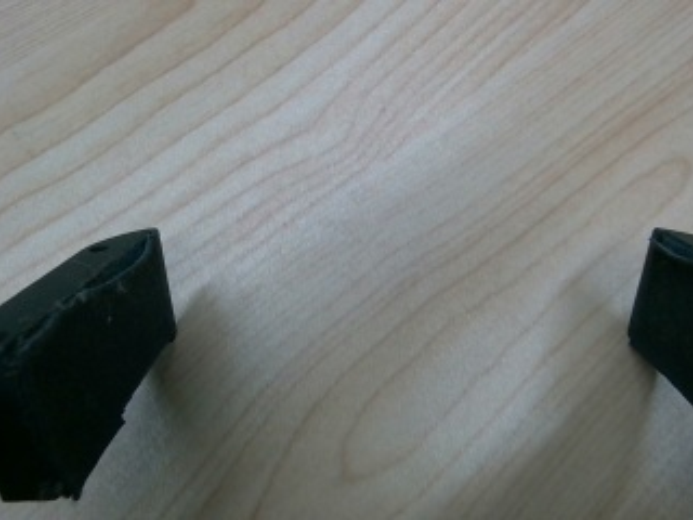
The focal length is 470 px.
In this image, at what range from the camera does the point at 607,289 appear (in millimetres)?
97

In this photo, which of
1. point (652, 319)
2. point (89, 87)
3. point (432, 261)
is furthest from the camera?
point (89, 87)

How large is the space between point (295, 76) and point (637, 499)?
118 millimetres

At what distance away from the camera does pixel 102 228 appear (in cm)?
10.6

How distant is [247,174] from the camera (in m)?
0.110

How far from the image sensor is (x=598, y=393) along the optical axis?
8.9cm

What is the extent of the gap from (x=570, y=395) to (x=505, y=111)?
0.068 metres

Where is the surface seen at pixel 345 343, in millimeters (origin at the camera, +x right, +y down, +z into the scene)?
(0, 17, 95)

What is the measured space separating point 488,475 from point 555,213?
58 mm

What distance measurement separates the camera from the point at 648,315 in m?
0.079

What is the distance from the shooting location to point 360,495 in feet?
0.278

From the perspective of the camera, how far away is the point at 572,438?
8.7cm

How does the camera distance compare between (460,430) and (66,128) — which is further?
(66,128)

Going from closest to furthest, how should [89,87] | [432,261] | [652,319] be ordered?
[652,319], [432,261], [89,87]

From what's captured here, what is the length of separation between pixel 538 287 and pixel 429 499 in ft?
0.156

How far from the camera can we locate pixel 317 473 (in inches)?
3.39

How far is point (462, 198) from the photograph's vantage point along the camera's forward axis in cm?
10.6

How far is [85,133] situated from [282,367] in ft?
0.248

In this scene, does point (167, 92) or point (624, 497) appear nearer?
point (624, 497)

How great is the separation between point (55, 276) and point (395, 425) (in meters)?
0.062

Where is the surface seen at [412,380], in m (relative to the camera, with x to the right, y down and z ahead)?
(0.013, 0.024, 0.092)

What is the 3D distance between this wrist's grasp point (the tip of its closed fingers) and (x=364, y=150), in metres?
0.023

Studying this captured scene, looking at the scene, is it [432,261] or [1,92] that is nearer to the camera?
[432,261]

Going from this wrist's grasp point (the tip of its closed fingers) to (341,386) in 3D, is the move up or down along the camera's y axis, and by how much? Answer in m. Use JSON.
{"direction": "down", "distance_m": 0.029}

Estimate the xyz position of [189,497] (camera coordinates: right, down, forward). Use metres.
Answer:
(-0.028, 0.043, 0.086)

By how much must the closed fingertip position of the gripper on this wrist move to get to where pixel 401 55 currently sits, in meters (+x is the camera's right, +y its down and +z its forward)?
(0.005, -0.049, 0.015)

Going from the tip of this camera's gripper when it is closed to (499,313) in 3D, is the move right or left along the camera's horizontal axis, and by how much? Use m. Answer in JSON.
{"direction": "right", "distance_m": 0.022}
